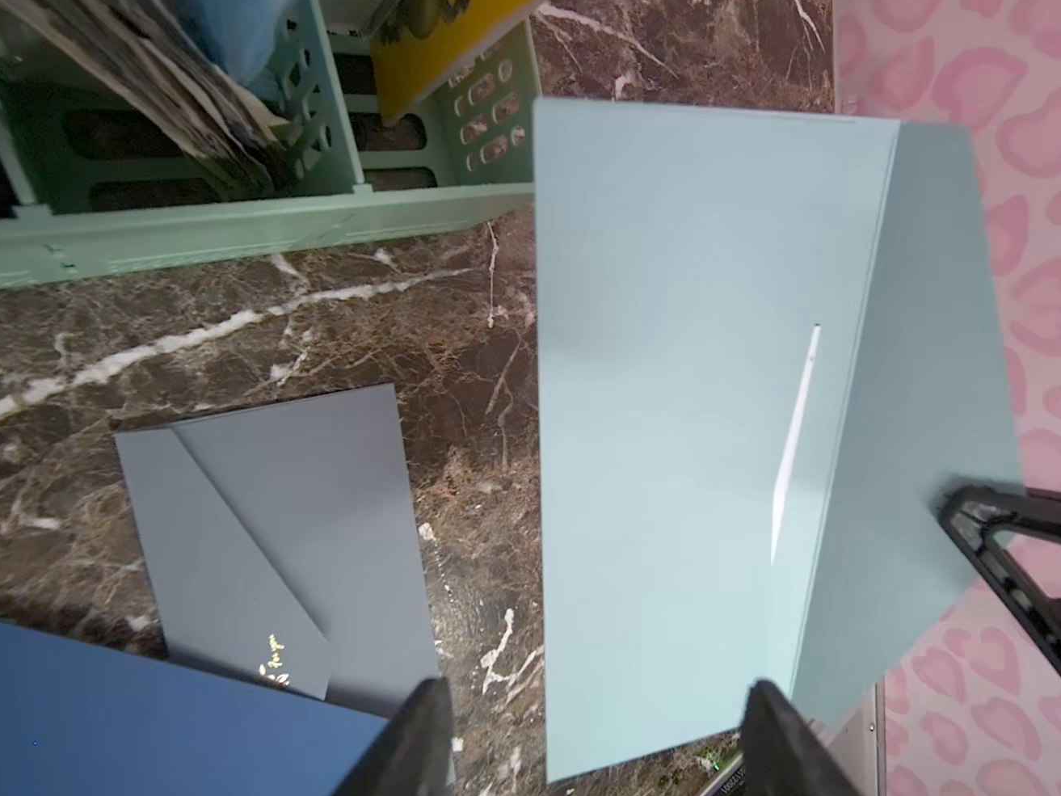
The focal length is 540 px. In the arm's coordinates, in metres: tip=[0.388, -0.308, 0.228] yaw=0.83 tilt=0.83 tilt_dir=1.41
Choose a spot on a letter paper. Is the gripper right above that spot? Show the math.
Letter paper: pixel (792, 456)
Going straight down, the gripper lands at: (292, 502)
Offset right in the picture ≈ 0.111 m
Offset up in the picture ≈ 0.027 m
Picture right, in the arm's axes = (cos(yaw), sin(yaw)) = (cos(0.83), sin(0.83)) = (0.675, 0.738)
Picture up, in the arm's axes = (-sin(yaw), cos(yaw)) = (-0.738, 0.675)
Move = offset right * picture right + offset up * picture up = 0.111 * (0.675, 0.738) + 0.027 * (-0.738, 0.675) = (0.055, 0.100) m
New position = tip + move = (0.388, -0.308) + (0.055, 0.100) = (0.443, -0.208) m
Distance to move = sqrt(0.055^2 + 0.100^2) = 0.114 m
Lined up (within 0.02 m)? 0.114 >= 0.02, so no
